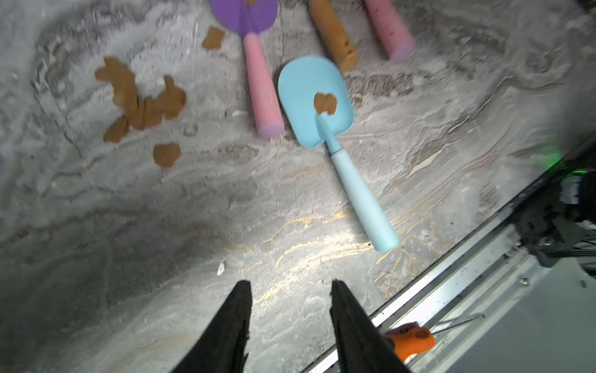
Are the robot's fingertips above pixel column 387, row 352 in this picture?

yes

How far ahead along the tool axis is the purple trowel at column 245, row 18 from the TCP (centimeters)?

20.6

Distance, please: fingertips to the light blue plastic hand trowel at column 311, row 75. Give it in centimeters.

20.1

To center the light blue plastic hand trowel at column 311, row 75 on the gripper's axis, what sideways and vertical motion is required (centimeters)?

1.9 to the right / 7.7 up

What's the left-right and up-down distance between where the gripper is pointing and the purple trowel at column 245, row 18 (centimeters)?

5.1 to the left / 12.8 up

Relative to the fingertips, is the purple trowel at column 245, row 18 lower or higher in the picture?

higher

